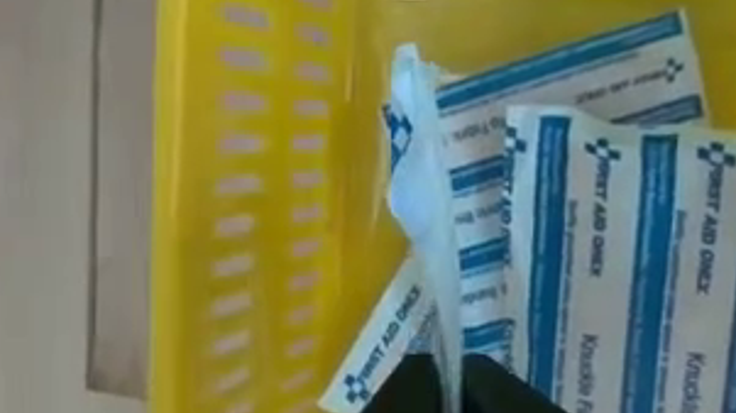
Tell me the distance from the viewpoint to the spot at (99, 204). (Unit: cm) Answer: 19.3
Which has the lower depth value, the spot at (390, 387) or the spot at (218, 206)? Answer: spot at (390, 387)
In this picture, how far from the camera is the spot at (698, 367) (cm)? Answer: 13.7
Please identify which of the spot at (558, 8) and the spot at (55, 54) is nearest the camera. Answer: spot at (558, 8)
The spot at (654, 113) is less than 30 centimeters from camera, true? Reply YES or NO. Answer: YES.
